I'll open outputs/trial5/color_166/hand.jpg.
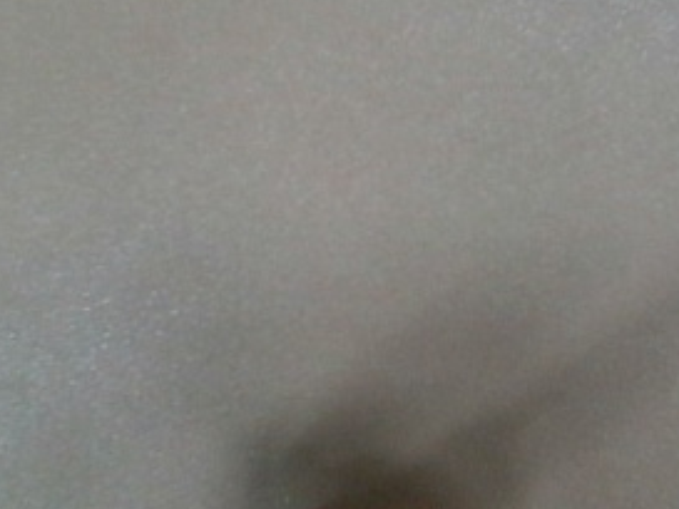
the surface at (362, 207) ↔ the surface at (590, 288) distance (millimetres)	38
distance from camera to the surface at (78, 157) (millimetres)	154
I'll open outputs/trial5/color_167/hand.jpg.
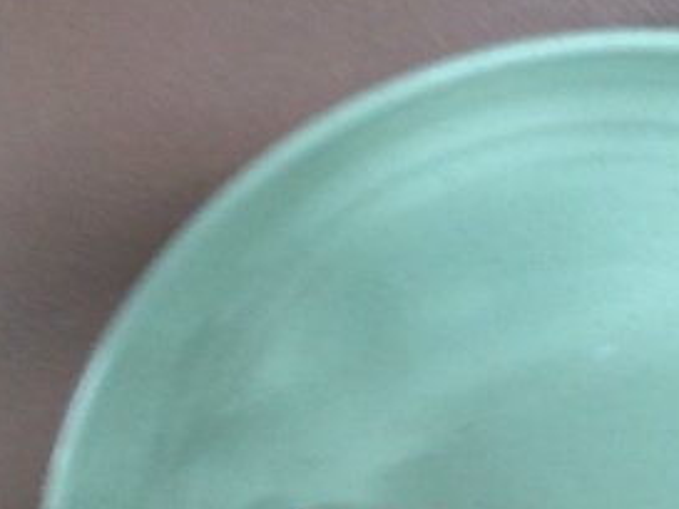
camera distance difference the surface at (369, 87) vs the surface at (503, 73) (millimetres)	26
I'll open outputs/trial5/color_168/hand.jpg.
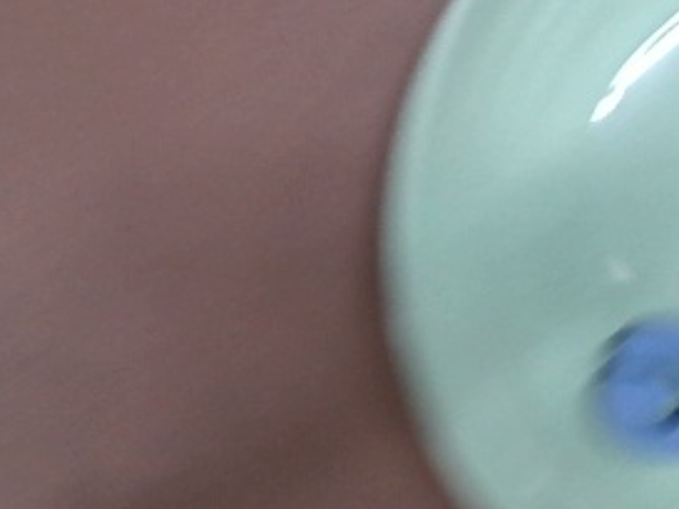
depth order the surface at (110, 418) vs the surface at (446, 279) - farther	surface at (110, 418)
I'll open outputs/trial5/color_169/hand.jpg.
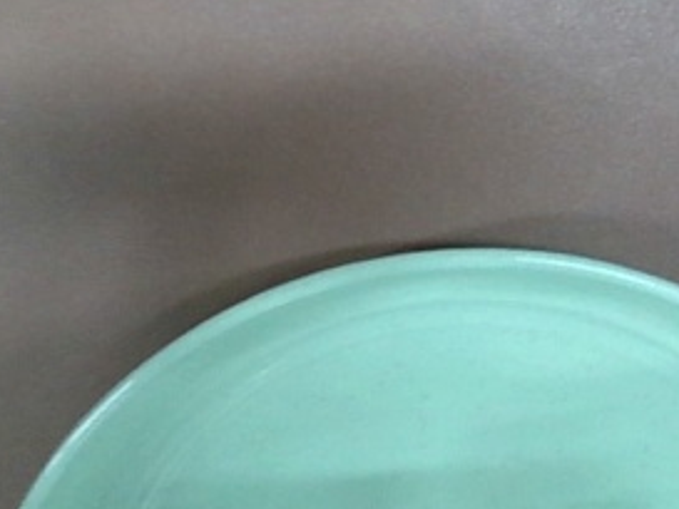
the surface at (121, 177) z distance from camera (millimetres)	199
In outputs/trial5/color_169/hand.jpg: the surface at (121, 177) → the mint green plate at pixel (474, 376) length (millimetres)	82
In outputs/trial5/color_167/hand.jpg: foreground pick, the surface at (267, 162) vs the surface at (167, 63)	surface at (267, 162)
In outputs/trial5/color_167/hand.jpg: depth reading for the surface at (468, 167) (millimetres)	167
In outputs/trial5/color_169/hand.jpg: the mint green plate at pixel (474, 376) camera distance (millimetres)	196
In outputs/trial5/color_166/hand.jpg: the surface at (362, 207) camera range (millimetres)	150
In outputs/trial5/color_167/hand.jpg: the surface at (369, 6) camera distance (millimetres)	172
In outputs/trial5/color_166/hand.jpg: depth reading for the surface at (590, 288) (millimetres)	147
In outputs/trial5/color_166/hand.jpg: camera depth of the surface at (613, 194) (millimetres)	144
